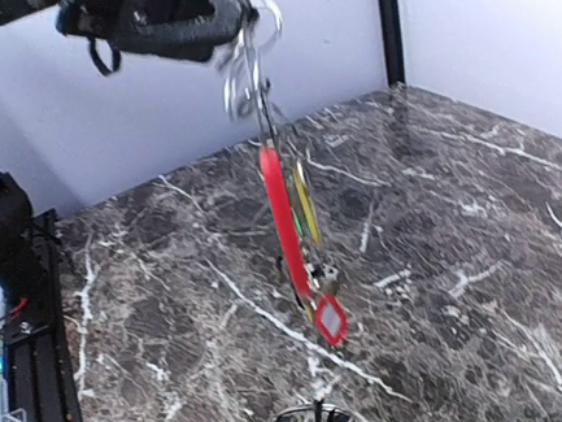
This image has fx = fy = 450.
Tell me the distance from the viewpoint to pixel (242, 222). 54.7 cm
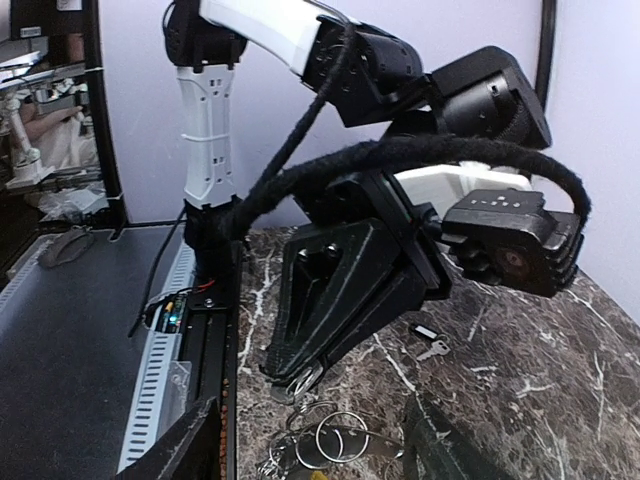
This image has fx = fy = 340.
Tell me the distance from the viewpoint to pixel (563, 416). 31.0 cm
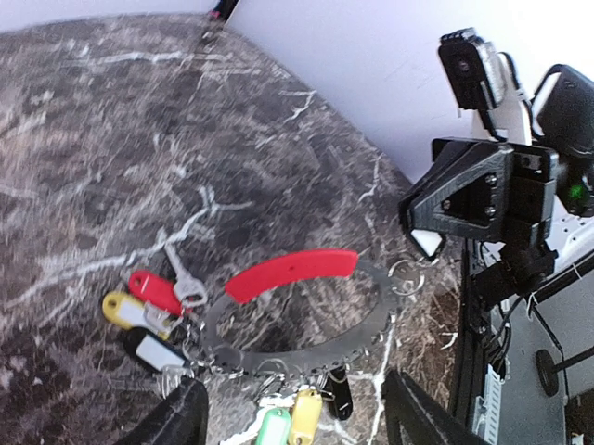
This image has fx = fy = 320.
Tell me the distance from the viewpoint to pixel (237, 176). 31.6 cm
